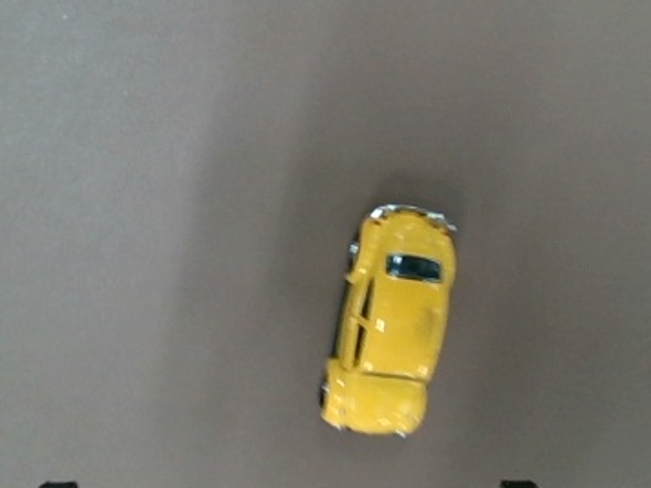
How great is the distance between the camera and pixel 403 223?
299mm

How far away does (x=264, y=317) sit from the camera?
1.076ft

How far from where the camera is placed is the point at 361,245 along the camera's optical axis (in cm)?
30.6

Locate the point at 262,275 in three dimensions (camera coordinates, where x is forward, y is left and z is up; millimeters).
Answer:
(324, 29, -14)

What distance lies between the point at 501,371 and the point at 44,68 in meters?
0.253

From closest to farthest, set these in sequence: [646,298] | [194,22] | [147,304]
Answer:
[194,22]
[147,304]
[646,298]

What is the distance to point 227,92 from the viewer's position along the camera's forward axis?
304 mm

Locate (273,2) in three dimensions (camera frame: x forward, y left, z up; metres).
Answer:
(0.299, 0.022, 0.103)

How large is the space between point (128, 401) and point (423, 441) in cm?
14.4

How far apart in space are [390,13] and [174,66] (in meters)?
0.096

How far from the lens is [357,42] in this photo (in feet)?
1.012

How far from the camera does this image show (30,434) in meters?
0.321

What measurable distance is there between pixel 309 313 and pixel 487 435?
0.375 ft

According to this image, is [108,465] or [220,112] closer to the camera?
[220,112]

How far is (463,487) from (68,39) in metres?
0.283

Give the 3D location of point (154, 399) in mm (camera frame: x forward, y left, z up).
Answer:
(328, 78, -71)

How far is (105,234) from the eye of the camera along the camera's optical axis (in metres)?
0.308

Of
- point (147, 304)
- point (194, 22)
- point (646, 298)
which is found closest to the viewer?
point (194, 22)

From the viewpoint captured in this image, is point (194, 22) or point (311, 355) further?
point (311, 355)

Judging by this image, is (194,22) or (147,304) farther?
(147,304)

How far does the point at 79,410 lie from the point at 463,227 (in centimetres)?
19.5

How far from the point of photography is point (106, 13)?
28.9 centimetres

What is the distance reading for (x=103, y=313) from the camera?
0.315 m
